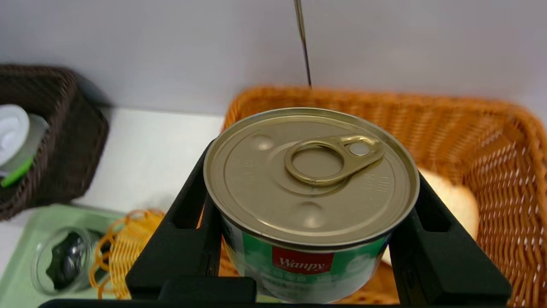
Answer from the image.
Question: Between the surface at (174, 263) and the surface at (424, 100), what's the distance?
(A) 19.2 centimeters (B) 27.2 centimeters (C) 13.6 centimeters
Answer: (B) 27.2 centimeters

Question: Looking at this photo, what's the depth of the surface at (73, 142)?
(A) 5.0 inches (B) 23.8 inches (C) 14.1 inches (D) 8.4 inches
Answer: (C) 14.1 inches

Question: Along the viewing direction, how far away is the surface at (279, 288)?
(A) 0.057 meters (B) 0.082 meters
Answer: (B) 0.082 meters

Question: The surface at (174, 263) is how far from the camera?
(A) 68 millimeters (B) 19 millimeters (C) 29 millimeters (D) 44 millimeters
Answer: (A) 68 millimeters

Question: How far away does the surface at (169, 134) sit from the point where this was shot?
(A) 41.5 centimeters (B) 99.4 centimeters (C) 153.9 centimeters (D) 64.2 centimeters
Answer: (A) 41.5 centimeters

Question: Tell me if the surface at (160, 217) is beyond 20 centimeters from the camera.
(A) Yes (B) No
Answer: (A) Yes

